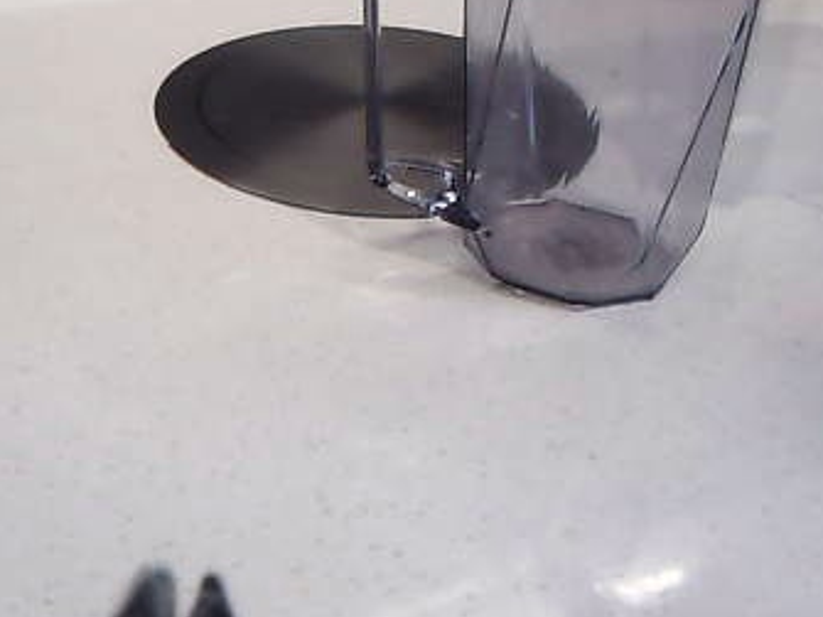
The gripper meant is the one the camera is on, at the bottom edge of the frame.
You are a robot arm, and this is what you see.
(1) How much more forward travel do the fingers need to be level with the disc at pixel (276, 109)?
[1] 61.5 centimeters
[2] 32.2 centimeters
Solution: 2
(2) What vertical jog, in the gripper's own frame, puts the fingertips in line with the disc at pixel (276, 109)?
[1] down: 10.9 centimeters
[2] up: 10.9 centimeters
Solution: 1
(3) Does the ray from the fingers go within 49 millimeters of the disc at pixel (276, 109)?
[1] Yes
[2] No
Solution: 2
